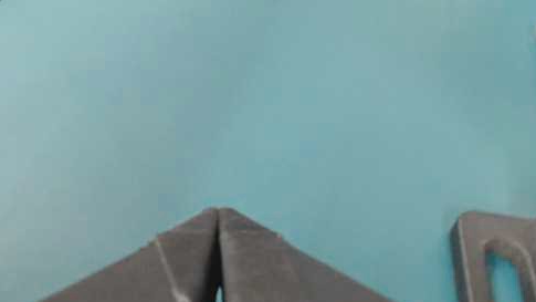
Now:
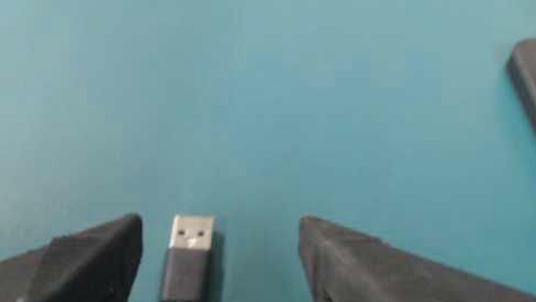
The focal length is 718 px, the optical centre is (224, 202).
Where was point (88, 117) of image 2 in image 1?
[57, 204]
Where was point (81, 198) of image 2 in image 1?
[25, 277]
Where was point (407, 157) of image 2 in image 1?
hidden
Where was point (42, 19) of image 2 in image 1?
[46, 105]
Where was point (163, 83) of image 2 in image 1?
[132, 187]
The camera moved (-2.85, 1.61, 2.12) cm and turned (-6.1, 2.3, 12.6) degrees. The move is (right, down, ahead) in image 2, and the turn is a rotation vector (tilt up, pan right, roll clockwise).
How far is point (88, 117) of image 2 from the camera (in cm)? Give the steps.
Match in image 1: (57, 204)
Lens distortion: small
Without the rotation = (57, 204) rotated by (6.1, -2.3, -12.6) degrees = (22, 168)
Parallax in x = 22 - 88 = -66 px
Pixels from centre = 22 - 224 = -202 px
Depth = (focal length * move right - pixels from centre * move ahead) / parallax = (718 * (-2.85) - (-202) * 2.12) / (-66) = (-2046.3 - (-428.24)) / (-66) = -1618.06 / (-66) = 24.5 cm
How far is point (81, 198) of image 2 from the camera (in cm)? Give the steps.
Match in image 1: (25, 277)
Lens distortion: small
Without the rotation = (25, 277) rotated by (6.1, -2.3, -12.6) degrees = (9, 246)
Parallax in x = 9 - 81 = -72 px
Pixels from centre = 9 - 224 = -215 px
Depth = (focal length * move right - pixels from centre * move ahead) / parallax = (718 * (-2.85) - (-215) * 2.12) / (-72) = (-2046.3 - (-455.8)) / (-72) = -1590.5 / (-72) = 22.1 cm
